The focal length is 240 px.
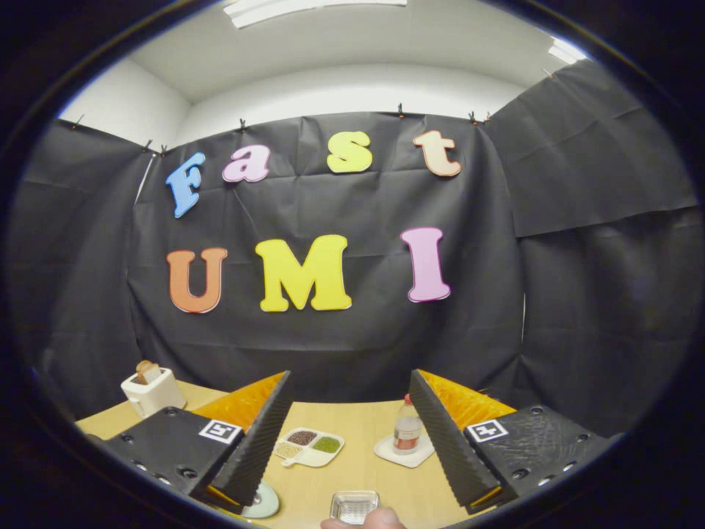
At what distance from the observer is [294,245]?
816 millimetres

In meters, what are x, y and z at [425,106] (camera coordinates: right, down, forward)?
(0.363, -0.929, 0.893)

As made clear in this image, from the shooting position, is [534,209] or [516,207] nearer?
[534,209]

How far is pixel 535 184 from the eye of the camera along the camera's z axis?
0.657 meters

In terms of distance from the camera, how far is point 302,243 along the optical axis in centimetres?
81.5

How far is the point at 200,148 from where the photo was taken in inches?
32.99

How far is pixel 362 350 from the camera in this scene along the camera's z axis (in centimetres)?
78.8

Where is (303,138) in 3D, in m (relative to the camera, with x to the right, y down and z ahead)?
(-0.209, -0.609, 0.847)

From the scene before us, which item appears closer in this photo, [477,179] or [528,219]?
[528,219]

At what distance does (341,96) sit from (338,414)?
5.079ft

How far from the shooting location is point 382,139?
2.813ft

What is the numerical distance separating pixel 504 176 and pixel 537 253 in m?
0.419

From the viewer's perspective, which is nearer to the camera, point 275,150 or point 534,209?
point 534,209

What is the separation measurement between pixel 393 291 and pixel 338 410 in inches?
19.71

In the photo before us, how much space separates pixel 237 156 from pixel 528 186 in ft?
4.026

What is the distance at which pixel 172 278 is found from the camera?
0.789 m

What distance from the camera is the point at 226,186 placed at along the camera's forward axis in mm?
829
